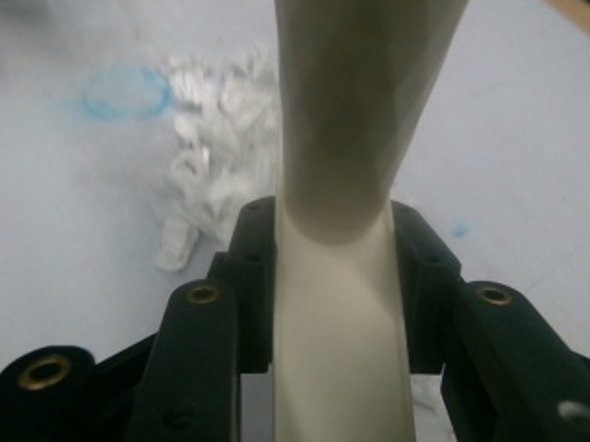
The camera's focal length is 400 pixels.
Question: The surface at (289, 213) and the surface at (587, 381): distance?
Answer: 0.062m.

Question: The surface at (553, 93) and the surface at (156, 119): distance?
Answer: 0.293m.

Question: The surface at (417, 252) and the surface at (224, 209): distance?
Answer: 0.138m.

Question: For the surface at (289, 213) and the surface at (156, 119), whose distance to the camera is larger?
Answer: The surface at (156, 119).

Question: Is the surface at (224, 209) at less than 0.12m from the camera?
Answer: No.

